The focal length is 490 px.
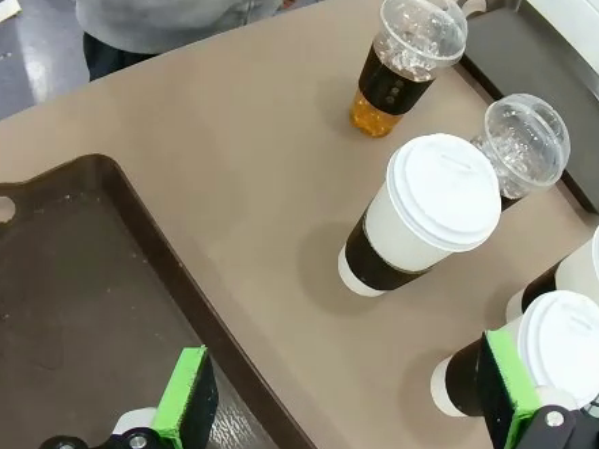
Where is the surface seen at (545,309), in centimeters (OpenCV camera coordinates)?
(17.3, 6.1, 31.5)

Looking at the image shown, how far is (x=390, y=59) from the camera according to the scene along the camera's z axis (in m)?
0.45

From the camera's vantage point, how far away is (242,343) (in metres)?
0.42

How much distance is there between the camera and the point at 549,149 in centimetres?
39.9

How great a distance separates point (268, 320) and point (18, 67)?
1.46 m

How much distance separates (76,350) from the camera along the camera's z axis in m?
0.37

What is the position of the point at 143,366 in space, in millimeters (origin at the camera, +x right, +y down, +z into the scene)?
(-128, 119, 382)

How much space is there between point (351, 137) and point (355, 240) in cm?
16.3

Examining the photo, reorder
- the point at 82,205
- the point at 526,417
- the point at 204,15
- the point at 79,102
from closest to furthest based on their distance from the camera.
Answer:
the point at 526,417 → the point at 82,205 → the point at 79,102 → the point at 204,15

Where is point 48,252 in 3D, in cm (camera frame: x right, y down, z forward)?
(-22.2, 2.7, 39.7)

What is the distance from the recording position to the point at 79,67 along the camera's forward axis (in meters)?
1.46

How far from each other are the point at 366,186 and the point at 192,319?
233 millimetres

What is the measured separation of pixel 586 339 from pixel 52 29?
70.38 inches

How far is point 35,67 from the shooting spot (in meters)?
1.42

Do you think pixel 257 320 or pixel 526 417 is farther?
pixel 257 320

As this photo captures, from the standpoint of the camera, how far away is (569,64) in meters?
0.75

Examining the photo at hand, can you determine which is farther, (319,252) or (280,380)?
(319,252)

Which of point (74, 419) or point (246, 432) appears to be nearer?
point (74, 419)

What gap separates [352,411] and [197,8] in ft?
1.67

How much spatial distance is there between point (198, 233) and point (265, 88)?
7.73 inches

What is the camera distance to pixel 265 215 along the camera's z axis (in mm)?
476

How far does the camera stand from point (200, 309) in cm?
39.8

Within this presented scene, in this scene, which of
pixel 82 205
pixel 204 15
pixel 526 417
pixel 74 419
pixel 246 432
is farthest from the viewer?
pixel 204 15
